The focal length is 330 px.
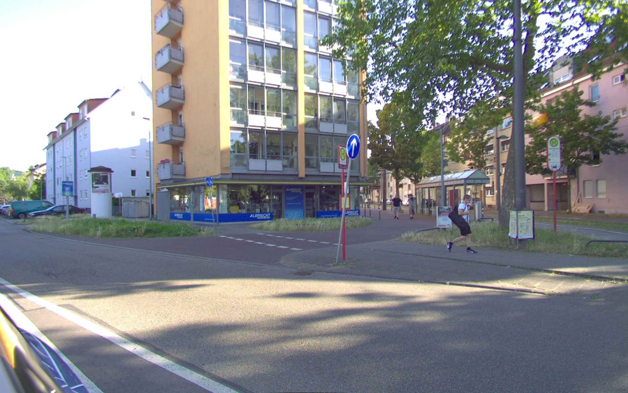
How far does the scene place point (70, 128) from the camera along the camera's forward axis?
51449mm

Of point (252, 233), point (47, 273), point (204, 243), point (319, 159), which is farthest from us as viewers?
point (319, 159)

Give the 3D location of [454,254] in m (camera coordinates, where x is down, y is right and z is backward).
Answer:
(1.64, 4.13, -9.27)

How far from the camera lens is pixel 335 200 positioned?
85.7ft

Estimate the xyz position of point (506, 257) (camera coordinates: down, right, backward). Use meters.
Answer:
(1.62, 5.33, -8.81)

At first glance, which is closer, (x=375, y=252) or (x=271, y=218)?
(x=375, y=252)

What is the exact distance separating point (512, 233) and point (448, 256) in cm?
458

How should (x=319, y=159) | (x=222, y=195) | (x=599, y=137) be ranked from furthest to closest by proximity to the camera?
(x=599, y=137) → (x=319, y=159) → (x=222, y=195)

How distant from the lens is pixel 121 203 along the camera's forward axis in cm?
3369

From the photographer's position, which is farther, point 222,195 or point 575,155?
point 575,155

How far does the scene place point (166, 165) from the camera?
23.9m

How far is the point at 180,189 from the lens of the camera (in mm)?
24623

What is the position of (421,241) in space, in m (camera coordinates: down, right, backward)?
(1.69, 4.19, -12.24)

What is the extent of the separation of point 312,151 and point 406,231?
1054 cm

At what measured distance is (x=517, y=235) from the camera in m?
10.3

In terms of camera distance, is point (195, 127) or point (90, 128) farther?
point (90, 128)

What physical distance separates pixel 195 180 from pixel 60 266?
15.1m

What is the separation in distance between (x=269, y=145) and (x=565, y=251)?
17.4m

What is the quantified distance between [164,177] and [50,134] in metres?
56.3

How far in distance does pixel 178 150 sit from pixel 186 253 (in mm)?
17865

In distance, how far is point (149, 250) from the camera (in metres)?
11.3

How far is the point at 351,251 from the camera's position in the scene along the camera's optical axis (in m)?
10.5

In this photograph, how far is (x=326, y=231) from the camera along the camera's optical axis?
56.9 feet
